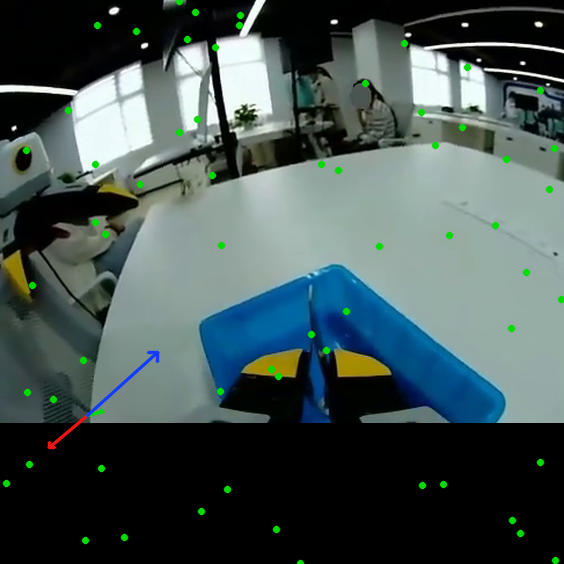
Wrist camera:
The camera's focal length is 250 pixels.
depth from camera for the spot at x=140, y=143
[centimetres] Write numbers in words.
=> Three hundred sixty-three centimetres
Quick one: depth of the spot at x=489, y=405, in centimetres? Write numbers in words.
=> Six centimetres
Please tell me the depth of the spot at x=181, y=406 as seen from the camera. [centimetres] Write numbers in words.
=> Fourteen centimetres
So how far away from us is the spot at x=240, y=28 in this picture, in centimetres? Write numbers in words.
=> Three hundred thirty-four centimetres
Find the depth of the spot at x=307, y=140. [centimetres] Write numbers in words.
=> Two hundred twenty-three centimetres
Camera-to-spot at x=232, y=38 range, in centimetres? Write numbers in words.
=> Three hundred forty-four centimetres
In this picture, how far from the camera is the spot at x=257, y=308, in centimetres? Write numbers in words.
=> Seventeen centimetres
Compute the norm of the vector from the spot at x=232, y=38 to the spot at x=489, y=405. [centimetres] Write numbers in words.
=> Four hundred seventy-two centimetres
